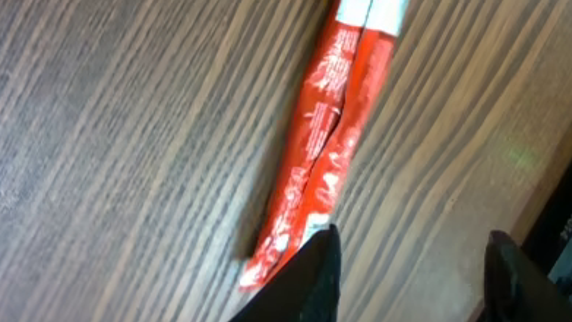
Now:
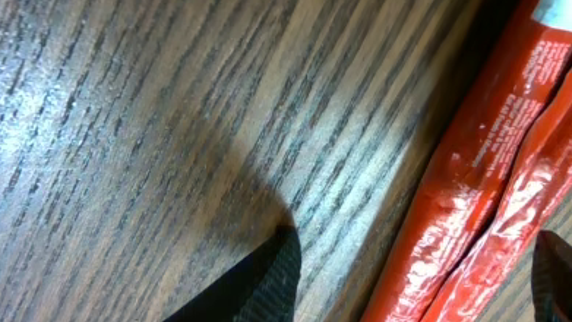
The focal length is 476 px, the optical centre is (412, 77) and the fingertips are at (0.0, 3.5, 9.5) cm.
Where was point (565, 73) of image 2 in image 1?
[357, 46]
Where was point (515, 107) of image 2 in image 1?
[335, 61]
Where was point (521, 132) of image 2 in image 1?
[341, 74]
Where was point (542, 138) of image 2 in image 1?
[352, 77]
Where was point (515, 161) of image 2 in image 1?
[341, 90]
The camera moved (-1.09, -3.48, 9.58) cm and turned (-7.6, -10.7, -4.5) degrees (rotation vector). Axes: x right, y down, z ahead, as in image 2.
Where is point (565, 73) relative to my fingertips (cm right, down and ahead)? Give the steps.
In image 1: (357, 46)
Lens distortion: small
Without the rotation = (357, 46) rotated by (7.6, 10.7, 4.5) degrees = (451, -19)
Parallax in x = 451 - 565 = -114 px
Pixels from centre = 451 - 412 = 39 px
Depth = (focal length * move right - pixels from centre * move ahead) / parallax = (476 * (-1.09) - 39 * 9.58) / (-114) = (-518.84 - 373.62) / (-114) = -892.46 / (-114) = 7.8 cm
Right of the camera = (x - centre x) * depth / focal length = (565 - 412) * 7.8 / 476 = 2.5 cm
Down from the camera = (y - centre y) * depth / focal length = (73 - 77) * 7.8 / 476 = -0.1 cm
Offset = (right, down, depth) - fingertips = (2.5, -0.1, 7.8) - (0.0, 3.5, 9.5) = (2.5, -3.6, -1.7) cm
Would closing now pinch that exact spot? no
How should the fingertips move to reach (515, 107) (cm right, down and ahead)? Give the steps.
In image 1: (335, 61)
Lens distortion: small
Without the rotation = (335, 61) rotated by (7.6, 10.7, 4.5) degrees = (428, -5)
Parallax in y = -5 - 107 = -112 px
Pixels from centre = -5 - 77 = -82 px
Depth = (focal length * move down - pixels from centre * move ahead) / parallax = (476 * (-3.48) - (-82) * 9.58) / (-112) = (-1656.48 - (-785.56)) / (-112) = -870.92 / (-112) = 7.8 cm
Right of the camera = (x - centre x) * depth / focal length = (515 - 412) * 7.8 / 476 = 1.7 cm
Down from the camera = (y - centre y) * depth / focal length = (107 - 77) * 7.8 / 476 = 0.5 cm
Offset = (right, down, depth) - fingertips = (1.7, 0.5, 7.8) - (0.0, 3.5, 9.5) = (1.7, -3.0, -1.7) cm
Would closing now pinch that exact spot? no
